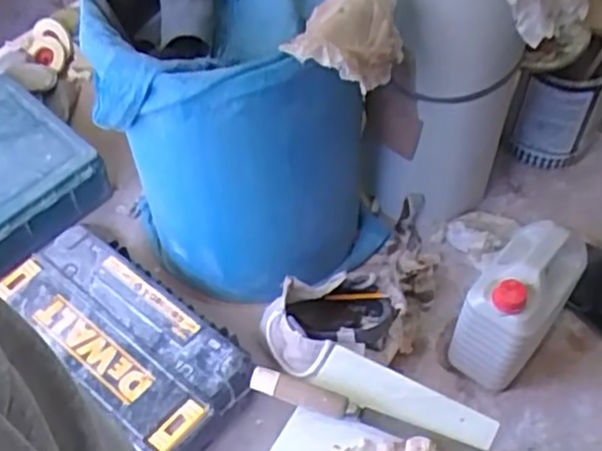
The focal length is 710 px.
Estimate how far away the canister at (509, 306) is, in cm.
105.1
